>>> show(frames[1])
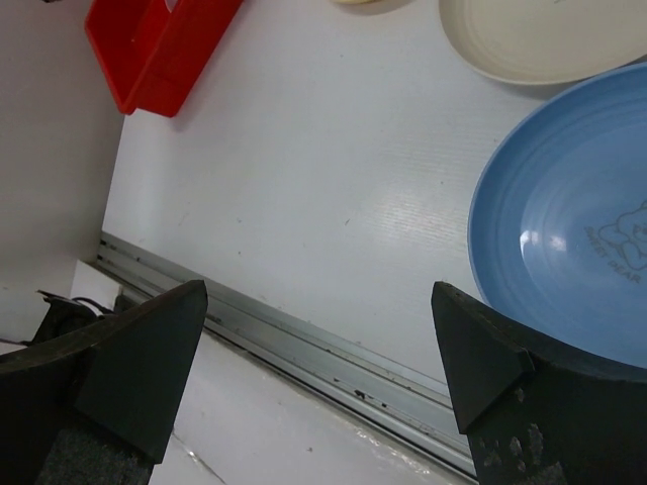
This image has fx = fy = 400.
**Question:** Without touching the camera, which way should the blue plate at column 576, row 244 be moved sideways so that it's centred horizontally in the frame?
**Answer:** Left

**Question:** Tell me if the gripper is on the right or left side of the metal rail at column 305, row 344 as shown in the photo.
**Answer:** Right

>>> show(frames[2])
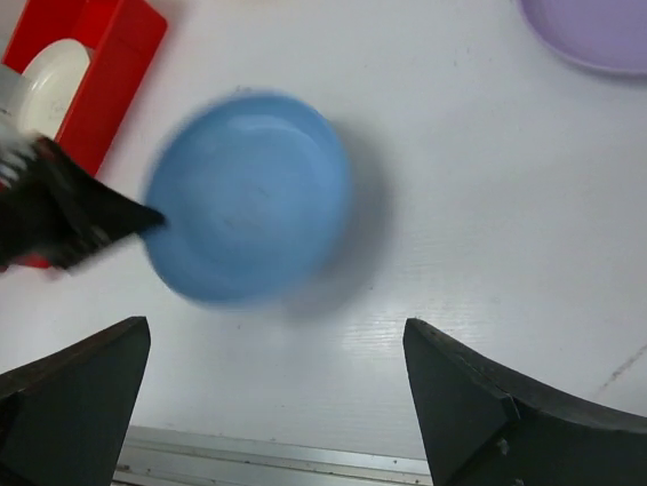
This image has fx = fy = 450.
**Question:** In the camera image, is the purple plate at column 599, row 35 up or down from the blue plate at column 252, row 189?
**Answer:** Up

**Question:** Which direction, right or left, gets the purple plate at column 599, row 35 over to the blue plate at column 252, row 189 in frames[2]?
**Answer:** Left

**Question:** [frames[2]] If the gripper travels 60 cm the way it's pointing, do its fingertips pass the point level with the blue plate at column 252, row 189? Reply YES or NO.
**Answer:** YES

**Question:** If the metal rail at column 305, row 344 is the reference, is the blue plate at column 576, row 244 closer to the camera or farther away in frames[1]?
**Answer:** Closer

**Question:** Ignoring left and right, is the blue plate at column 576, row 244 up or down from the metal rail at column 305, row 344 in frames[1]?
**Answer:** Up

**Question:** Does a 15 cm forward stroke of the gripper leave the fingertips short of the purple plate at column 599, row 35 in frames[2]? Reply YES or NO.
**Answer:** YES

